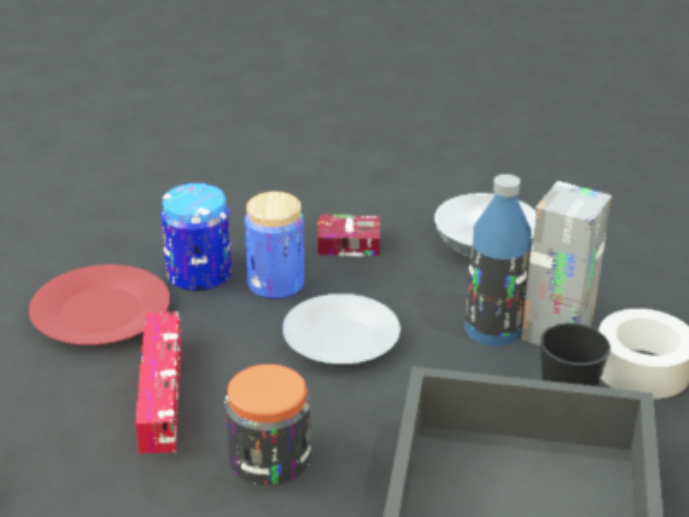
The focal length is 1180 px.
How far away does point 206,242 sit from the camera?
151.5 centimetres

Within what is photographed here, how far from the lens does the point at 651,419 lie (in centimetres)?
123.3

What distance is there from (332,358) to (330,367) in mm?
13

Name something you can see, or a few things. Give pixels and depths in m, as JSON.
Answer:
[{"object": "plate", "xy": [341, 329], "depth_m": 1.482}, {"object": "box", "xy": [349, 236], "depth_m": 1.621}, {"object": "jar", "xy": [268, 424], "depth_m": 1.203}]

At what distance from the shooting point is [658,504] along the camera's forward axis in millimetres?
1128

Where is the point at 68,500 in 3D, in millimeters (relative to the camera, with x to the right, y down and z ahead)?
(-290, 253, 1229)

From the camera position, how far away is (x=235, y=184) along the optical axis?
1.803 meters

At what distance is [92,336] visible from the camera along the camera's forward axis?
145.4 cm

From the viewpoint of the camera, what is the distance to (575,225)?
4.446 feet

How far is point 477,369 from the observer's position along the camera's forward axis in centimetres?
142.3

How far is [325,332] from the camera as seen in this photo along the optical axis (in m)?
1.475

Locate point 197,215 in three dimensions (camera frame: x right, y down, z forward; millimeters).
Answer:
(-187, -55, 1494)
